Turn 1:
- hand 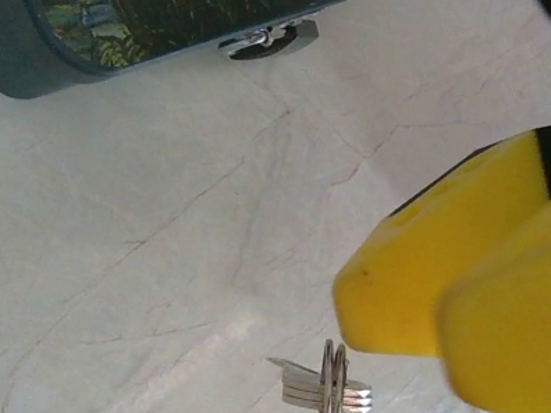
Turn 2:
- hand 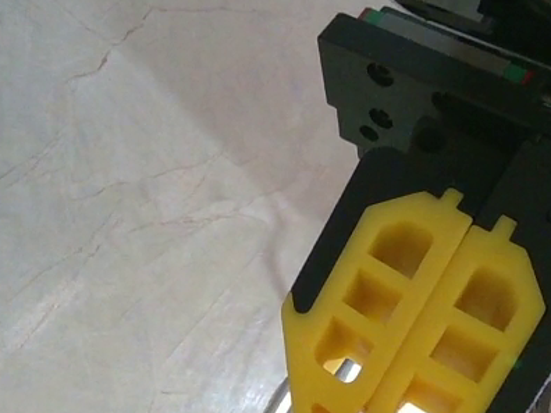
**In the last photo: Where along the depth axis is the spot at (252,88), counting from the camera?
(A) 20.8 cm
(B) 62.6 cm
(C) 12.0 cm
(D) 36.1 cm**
(D)

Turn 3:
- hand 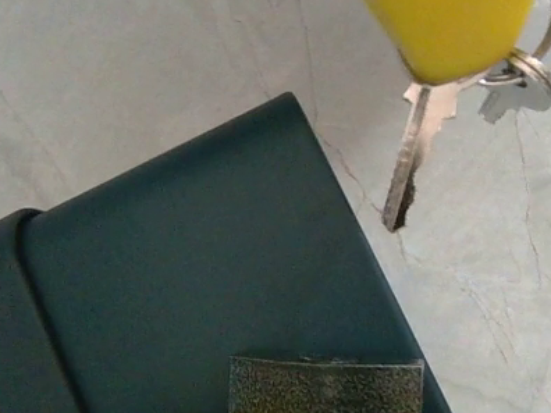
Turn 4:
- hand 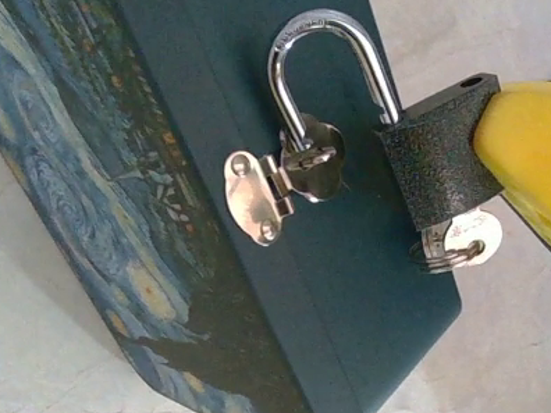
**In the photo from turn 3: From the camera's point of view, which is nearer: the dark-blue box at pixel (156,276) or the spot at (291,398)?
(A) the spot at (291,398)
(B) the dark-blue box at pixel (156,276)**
(A)

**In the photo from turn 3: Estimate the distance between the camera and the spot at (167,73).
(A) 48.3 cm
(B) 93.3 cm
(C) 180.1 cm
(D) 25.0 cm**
(D)

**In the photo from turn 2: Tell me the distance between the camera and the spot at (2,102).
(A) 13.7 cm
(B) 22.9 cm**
(B)

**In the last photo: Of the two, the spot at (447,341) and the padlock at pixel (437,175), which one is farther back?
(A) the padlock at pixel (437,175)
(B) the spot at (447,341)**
(B)

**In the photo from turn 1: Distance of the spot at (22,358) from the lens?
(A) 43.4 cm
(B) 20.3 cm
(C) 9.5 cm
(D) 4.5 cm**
(B)

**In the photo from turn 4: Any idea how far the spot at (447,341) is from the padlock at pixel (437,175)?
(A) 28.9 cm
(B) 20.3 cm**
(A)

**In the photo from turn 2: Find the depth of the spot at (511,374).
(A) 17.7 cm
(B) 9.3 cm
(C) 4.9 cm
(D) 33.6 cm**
(B)

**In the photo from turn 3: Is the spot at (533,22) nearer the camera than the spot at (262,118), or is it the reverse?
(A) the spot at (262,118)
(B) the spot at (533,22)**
(A)

